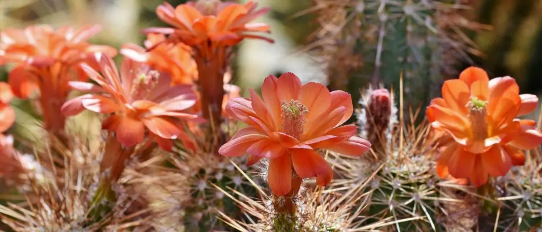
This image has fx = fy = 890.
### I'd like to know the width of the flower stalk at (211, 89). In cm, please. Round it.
I'd estimate 1 cm.

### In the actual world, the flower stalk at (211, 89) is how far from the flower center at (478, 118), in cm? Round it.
I get 12 cm.

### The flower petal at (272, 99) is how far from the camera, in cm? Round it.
It's about 32 cm away.

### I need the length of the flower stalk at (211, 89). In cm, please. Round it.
My estimate is 4 cm.

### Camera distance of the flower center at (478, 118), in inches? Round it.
It's about 14 in away.

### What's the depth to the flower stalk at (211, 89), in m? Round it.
0.39 m from the camera.

